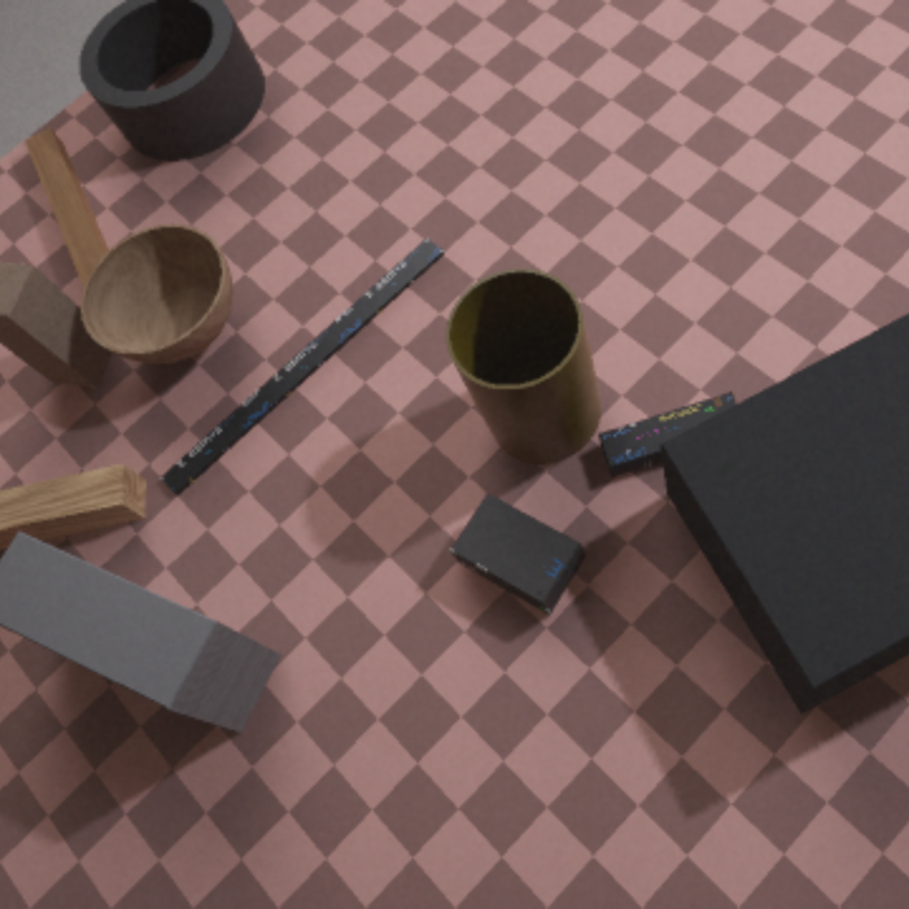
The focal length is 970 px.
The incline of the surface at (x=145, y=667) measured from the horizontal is 0 deg.
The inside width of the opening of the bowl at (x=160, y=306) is 7.9 cm.
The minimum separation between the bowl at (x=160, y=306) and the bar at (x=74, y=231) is 1.8 cm.
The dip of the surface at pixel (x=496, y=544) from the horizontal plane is 0 deg.
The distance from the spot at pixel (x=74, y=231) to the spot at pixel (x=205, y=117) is 10.6 cm.
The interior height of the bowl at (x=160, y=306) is 3.6 cm.
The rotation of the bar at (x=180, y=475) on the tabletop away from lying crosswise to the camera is 43 deg.
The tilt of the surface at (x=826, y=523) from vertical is 90 deg.
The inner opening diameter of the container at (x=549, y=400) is 5.8 cm.
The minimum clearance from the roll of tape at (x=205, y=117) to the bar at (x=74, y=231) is 3.9 cm.
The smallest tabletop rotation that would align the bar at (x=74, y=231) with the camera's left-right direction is 63 deg.
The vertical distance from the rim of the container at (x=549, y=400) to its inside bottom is 8.0 cm.
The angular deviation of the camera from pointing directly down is 28 deg.
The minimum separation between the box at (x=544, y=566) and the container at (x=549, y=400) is 2.7 cm.
